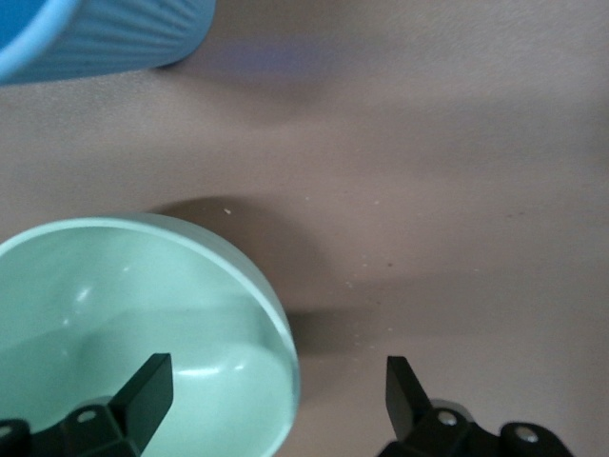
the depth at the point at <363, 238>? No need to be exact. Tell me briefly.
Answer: I'd say 18 centimeters.
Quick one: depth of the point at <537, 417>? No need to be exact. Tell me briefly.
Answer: Its depth is about 22 centimeters.
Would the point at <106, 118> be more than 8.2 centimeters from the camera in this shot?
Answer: yes
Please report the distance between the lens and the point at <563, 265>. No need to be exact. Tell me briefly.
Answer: Close to 18 centimeters.
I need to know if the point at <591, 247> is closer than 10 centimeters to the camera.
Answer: no
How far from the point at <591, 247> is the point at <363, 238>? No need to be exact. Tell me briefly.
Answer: Close to 11 centimeters.
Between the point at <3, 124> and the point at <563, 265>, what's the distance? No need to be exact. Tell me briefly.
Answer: They're about 28 centimeters apart.
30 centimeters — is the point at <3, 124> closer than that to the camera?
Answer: yes
